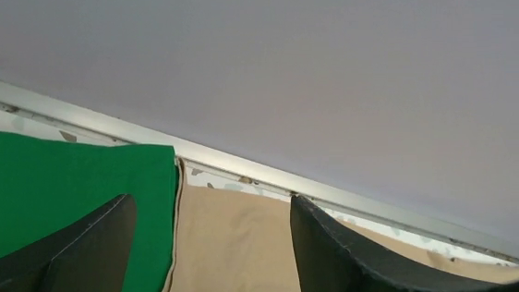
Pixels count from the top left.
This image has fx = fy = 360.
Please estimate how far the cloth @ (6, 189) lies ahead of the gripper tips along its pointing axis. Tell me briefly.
6.1 centimeters in the pointing direction.

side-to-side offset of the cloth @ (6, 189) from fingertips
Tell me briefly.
It comes to 14.7 centimeters to the left.

